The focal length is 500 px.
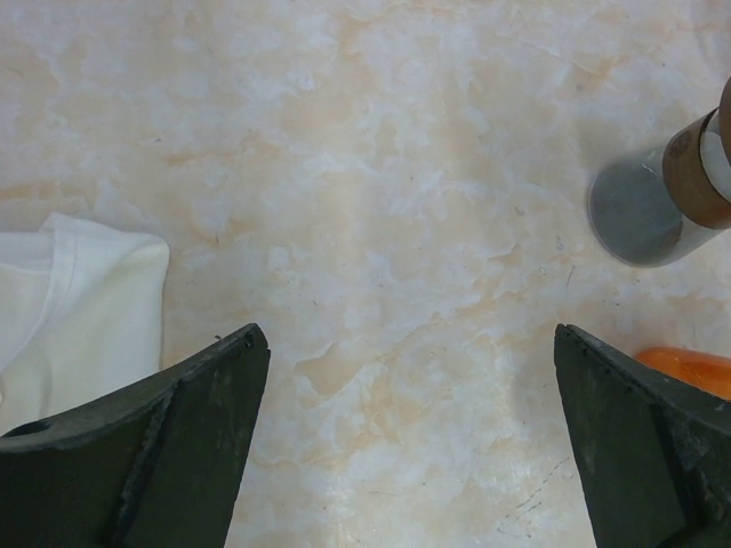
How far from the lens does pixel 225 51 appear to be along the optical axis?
35.3cm

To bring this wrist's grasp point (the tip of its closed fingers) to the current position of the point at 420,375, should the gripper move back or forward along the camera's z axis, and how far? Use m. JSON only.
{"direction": "forward", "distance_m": 0.176}

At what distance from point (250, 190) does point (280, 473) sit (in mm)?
181

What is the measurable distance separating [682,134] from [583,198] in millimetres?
87

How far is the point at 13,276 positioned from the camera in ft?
0.829

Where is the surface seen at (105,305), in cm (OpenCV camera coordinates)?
(-14.6, 1.8, 29.1)

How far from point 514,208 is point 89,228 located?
26.9cm

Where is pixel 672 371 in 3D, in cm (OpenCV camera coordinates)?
(20.1, 6.4, 30.6)

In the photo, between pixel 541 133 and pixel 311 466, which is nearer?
pixel 311 466

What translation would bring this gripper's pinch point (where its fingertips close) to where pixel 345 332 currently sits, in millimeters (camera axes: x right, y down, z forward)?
(-26, 19, 176)

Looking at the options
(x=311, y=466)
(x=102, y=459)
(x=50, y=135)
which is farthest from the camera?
(x=50, y=135)

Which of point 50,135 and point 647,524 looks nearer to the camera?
point 647,524

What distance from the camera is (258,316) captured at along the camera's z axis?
32.0 cm

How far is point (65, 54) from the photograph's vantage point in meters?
0.340

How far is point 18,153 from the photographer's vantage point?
324 millimetres

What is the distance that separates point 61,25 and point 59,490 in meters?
0.376

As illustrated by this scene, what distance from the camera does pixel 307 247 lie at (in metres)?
0.332

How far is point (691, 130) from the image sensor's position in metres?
0.278

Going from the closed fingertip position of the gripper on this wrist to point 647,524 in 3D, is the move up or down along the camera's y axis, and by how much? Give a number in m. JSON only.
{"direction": "down", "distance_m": 0.027}

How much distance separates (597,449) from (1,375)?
29.6cm

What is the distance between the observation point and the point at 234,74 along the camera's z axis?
35.0 centimetres

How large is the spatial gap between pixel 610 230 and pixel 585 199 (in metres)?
0.030

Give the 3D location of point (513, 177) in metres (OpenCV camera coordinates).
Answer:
(0.111, -0.072, 0.360)

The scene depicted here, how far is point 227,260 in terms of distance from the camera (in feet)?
1.066

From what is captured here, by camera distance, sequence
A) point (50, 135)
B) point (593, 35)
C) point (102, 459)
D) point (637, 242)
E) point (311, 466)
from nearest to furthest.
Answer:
1. point (102, 459)
2. point (311, 466)
3. point (50, 135)
4. point (637, 242)
5. point (593, 35)

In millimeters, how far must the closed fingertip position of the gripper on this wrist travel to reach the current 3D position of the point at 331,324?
180

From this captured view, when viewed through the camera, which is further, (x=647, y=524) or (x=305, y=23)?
(x=305, y=23)
